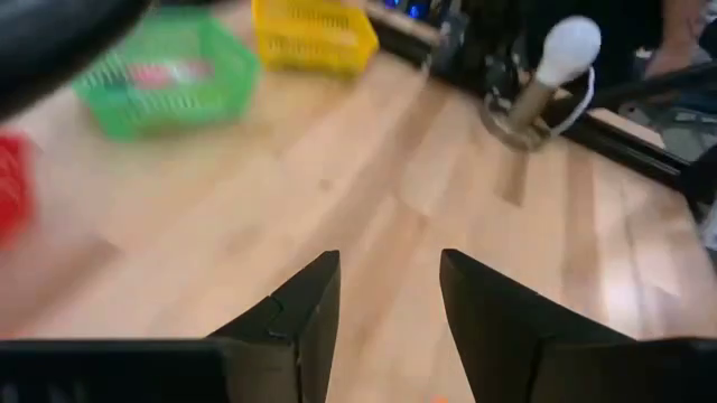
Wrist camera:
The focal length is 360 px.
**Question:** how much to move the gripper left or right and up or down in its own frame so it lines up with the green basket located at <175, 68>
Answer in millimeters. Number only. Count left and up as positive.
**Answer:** (205, 61)

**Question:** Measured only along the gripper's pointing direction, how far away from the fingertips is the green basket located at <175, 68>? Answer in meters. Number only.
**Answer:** 0.305

